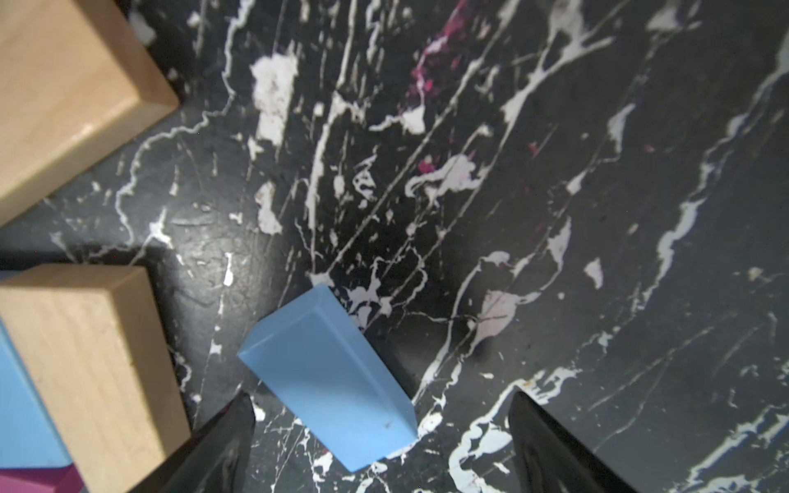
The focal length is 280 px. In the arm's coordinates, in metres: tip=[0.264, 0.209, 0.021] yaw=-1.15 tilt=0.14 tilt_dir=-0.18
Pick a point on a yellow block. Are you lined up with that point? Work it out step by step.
Yellow block: pixel (78, 314)
Where the gripper would land: (384, 407)
Error right in the image ≈ -0.083 m
Error up in the image ≈ 0.039 m
Image right, in the arm's axes = (cos(yaw), sin(yaw)) = (cos(-1.15), sin(-1.15)) = (0.408, -0.913)
Image up, in the arm's axes = (-sin(yaw), cos(yaw)) = (0.913, 0.408)
Move = error right * image right + error up * image up = -0.083 * (0.408, -0.913) + 0.039 * (0.913, 0.408) = (0.002, 0.092) m
Goal = tip + move = (0.264, 0.209) + (0.002, 0.092) = (0.266, 0.301) m
Distance to move = sqrt(0.002^2 + 0.092^2) = 0.092 m
Lined up (within 0.02 m)? 0.092 >= 0.02, so no
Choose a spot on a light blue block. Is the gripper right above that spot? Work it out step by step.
Light blue block: pixel (308, 351)
Where the gripper would land: (384, 407)
Error right in the image ≈ -0.023 m
Error up in the image ≈ 0.026 m
Image right, in the arm's axes = (cos(yaw), sin(yaw)) = (cos(-1.15), sin(-1.15)) = (0.408, -0.913)
Image up, in the arm's axes = (-sin(yaw), cos(yaw)) = (0.913, 0.408)
Move = error right * image right + error up * image up = -0.023 * (0.408, -0.913) + 0.026 * (0.913, 0.408) = (0.014, 0.032) m
Goal = tip + move = (0.264, 0.209) + (0.014, 0.032) = (0.278, 0.241) m
Distance to move = sqrt(0.014^2 + 0.032^2) = 0.035 m
Lined up (within 0.02 m)? 0.035 >= 0.02, so no
